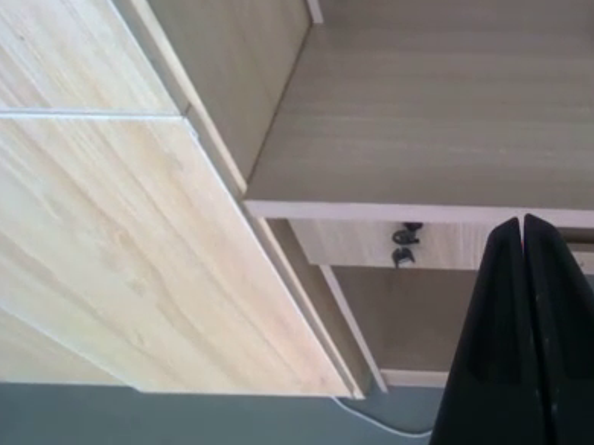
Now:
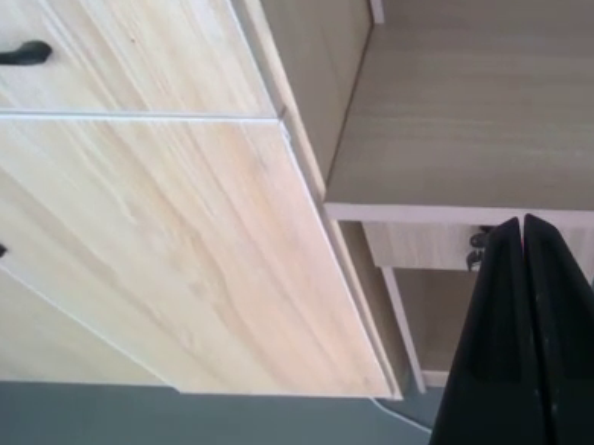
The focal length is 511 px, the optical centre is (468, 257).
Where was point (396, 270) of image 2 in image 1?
[334, 268]
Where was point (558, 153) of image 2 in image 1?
[481, 150]
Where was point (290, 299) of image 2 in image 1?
[229, 297]
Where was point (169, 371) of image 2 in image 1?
[125, 370]
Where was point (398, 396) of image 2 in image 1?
[359, 396]
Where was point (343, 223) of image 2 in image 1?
[270, 220]
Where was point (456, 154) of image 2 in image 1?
[379, 152]
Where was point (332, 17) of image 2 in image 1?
[254, 16]
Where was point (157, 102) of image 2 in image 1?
[59, 100]
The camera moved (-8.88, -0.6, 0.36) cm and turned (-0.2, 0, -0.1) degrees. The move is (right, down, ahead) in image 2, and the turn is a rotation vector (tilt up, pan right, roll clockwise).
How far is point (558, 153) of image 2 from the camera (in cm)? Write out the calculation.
In image 1: (481, 150)
Lens distortion: small
Without the rotation = (481, 150) rotated by (0.2, 0, 0.1) degrees = (481, 148)
Disparity in x = 481 − 558 = -77 px
Pixels from centre = 481 − 468 = 13 px
Depth = (focal length × move right − pixels from centre × move ahead) ÷ disparity = (511 × (-8.88) − 13 × 0.36) ÷ (-77) = (-4537.68 − 4.68) ÷ (-77) = -4542.36 ÷ (-77) = 59.0 cm
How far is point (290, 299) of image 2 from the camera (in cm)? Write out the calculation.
In image 1: (229, 297)
Lens distortion: small
Without the rotation = (229, 297) rotated by (0.2, 0, 0.1) degrees = (229, 295)
Disparity in x = 229 − 290 = -61 px
Pixels from centre = 229 − 468 = -239 px
Depth = (focal length × move right − pixels from centre × move ahead) ÷ disparity = (511 × (-8.88) − (-239) × 0.36) ÷ (-61) = (-4537.68 − (-86.04)) ÷ (-61) = -4451.64 ÷ (-61) = 73.0 cm
